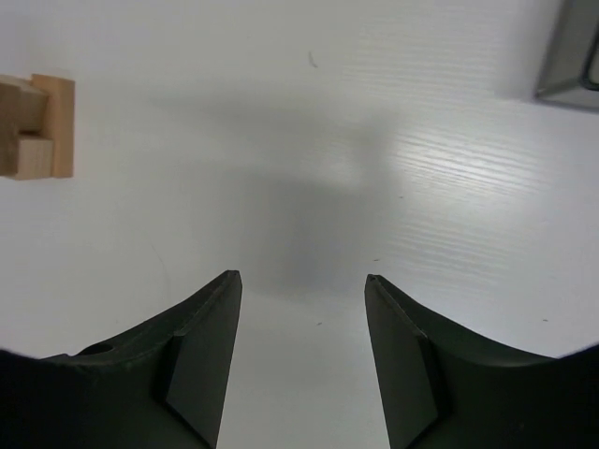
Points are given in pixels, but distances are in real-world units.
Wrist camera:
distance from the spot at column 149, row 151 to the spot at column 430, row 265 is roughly 22.4 cm
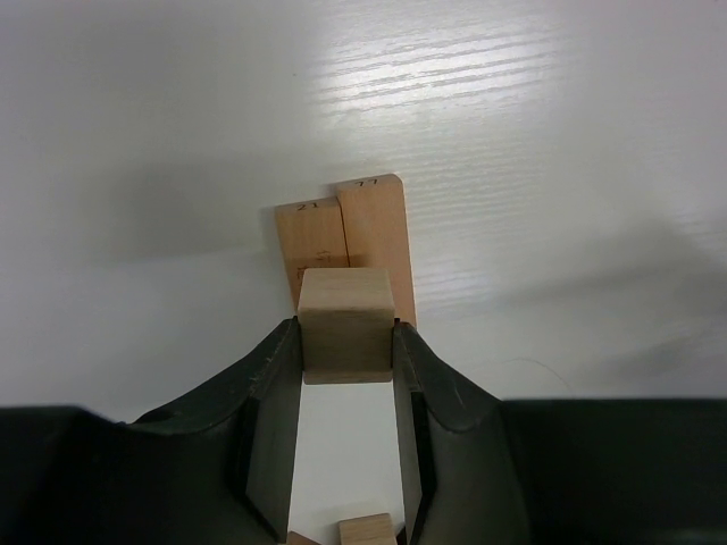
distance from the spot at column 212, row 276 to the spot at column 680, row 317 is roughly 23.4 cm
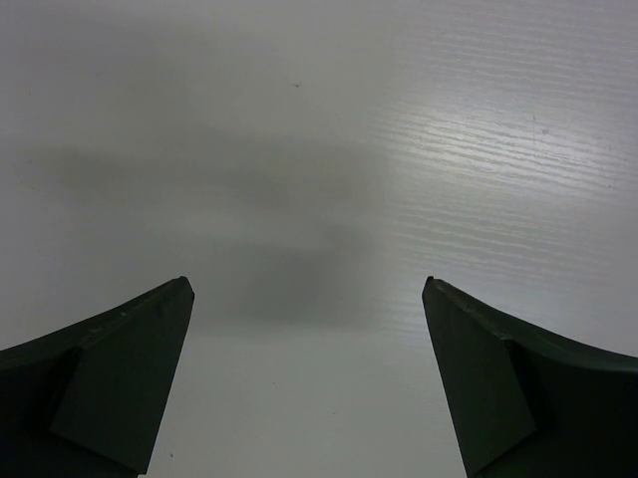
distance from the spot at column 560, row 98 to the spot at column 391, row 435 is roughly 20.2 cm
